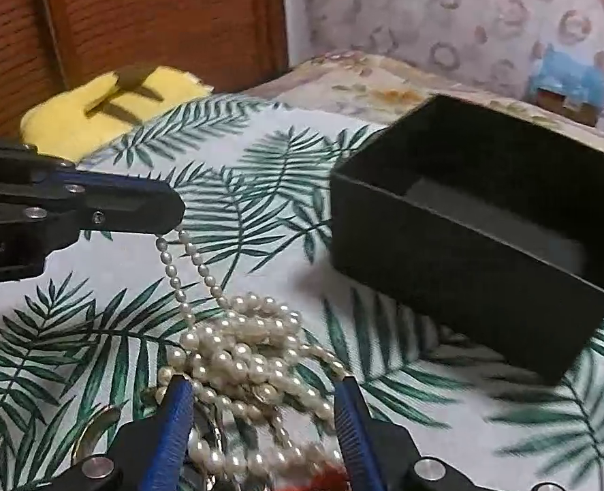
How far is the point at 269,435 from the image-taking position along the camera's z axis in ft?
0.476

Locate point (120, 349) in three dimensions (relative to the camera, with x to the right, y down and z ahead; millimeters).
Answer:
(-84, 48, 178)

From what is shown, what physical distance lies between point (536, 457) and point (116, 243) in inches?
9.76

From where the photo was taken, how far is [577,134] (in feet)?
3.328

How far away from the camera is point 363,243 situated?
186mm

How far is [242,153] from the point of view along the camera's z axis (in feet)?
1.033

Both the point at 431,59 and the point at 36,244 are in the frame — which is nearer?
the point at 36,244

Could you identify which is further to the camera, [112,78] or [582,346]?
[112,78]

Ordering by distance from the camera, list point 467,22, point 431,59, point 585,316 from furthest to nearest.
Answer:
point 431,59, point 467,22, point 585,316

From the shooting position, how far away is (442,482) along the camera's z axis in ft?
0.228

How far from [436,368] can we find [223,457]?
93 millimetres

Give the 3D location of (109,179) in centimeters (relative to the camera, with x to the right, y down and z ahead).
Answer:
(-7.2, -2.6, 14.6)

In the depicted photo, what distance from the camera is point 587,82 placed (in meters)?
1.445

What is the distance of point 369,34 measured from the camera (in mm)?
1972

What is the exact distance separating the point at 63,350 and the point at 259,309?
0.101 m

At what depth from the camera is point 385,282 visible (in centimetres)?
19.1

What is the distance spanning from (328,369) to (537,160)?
6.93 inches
